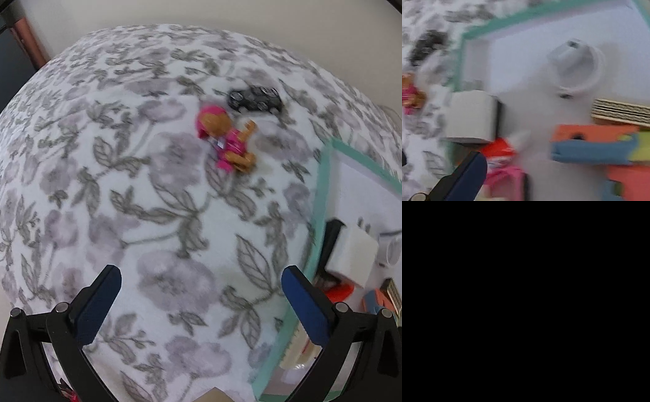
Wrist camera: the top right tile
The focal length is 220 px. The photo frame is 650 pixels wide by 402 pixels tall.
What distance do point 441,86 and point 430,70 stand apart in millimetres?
47

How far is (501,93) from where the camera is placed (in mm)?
246

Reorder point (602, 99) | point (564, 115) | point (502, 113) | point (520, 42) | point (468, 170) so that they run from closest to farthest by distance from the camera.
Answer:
point (468, 170)
point (602, 99)
point (564, 115)
point (502, 113)
point (520, 42)

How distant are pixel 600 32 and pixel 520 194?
195 millimetres

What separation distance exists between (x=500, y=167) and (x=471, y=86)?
114mm

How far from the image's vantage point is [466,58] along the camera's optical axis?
0.910 feet

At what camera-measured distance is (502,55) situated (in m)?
0.272

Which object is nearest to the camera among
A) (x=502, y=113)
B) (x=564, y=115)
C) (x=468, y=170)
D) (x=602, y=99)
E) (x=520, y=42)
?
(x=468, y=170)

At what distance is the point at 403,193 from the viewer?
0.789 ft

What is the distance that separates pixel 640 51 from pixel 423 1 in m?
0.495

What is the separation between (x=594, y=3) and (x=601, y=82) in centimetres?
11.0

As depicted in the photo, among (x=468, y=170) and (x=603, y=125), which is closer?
(x=468, y=170)

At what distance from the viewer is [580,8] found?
0.252 metres

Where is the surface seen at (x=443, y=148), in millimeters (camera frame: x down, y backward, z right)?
(58, -247, -102)

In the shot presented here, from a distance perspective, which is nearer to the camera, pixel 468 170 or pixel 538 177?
pixel 468 170

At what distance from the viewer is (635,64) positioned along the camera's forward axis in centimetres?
20.5

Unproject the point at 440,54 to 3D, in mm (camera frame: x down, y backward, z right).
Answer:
(-70, -326, -140)

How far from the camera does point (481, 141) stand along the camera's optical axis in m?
0.189

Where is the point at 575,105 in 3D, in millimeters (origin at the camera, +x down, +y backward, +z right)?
(5, -209, 48)

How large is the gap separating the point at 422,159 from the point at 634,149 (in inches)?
9.56

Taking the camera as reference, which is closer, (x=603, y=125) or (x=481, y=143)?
(x=603, y=125)

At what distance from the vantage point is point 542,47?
255 mm

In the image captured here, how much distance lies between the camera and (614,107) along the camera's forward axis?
179 mm
